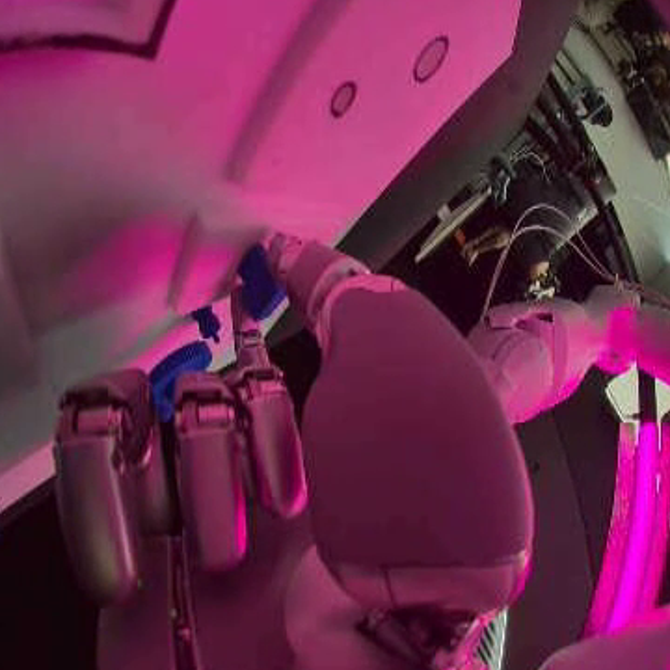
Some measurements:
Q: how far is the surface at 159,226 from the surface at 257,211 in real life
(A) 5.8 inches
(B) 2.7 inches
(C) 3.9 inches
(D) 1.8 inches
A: (D) 1.8 inches
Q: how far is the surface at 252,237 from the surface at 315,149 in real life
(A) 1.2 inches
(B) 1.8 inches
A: (B) 1.8 inches
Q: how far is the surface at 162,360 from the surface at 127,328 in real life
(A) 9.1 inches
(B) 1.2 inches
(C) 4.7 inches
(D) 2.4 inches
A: (D) 2.4 inches
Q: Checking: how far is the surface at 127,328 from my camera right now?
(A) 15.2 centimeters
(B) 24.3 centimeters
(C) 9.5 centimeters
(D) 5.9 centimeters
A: (C) 9.5 centimeters
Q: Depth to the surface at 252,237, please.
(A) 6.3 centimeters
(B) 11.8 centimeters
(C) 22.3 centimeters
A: (B) 11.8 centimeters
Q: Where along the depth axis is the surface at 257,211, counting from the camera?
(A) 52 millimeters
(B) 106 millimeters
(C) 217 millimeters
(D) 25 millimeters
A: (B) 106 millimeters
